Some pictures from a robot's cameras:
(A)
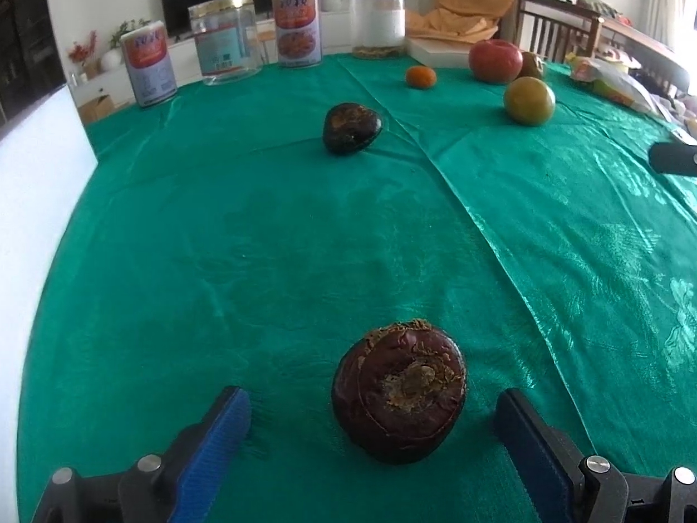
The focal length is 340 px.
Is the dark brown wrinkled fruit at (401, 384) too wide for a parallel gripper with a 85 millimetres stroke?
No
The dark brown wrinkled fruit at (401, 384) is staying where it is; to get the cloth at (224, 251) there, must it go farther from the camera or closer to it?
closer
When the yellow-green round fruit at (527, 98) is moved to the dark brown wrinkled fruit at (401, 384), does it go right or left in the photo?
left
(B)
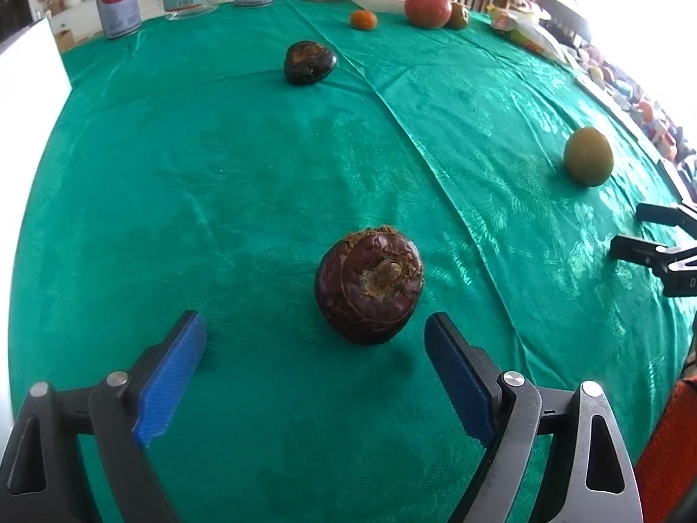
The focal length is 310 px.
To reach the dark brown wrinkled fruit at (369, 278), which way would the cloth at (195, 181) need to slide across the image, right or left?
right
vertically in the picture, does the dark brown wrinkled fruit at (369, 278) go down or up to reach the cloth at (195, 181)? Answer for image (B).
up
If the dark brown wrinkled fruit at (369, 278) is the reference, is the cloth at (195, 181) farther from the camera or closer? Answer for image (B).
farther
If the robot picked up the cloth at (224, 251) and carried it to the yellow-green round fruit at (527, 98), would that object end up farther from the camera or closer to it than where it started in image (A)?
farther
